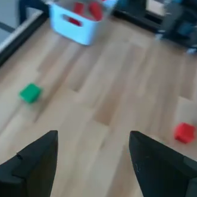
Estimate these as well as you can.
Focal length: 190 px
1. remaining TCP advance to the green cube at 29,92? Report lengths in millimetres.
287 millimetres
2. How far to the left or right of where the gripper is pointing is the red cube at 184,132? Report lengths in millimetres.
209 millimetres to the right
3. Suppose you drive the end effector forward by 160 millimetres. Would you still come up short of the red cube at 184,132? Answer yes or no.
yes
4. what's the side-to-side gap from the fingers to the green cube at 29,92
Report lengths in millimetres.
114 millimetres to the left
